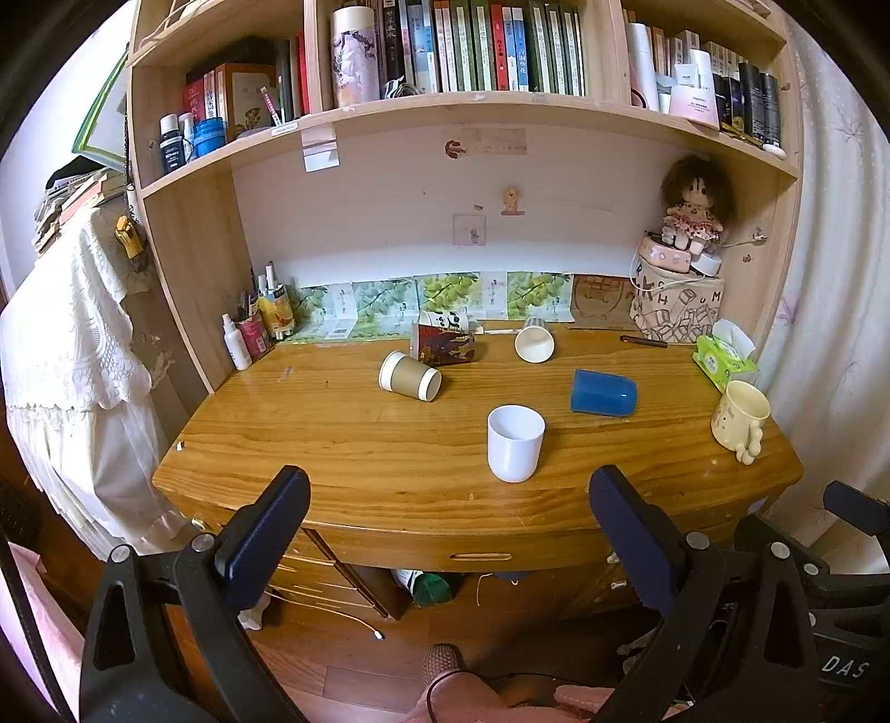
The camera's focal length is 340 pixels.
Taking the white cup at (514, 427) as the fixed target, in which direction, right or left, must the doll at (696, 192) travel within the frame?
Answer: Left.
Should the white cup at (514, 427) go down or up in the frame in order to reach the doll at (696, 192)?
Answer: Up.
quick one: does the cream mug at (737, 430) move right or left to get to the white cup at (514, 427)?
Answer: Left.
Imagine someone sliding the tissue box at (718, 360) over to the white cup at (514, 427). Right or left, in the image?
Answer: Left.
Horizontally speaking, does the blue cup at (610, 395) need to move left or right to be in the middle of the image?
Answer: Left.
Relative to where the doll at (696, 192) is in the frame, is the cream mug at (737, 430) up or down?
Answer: Down.
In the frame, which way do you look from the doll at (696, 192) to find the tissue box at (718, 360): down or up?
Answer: Down.
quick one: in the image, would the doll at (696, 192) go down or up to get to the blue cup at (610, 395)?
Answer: Down.
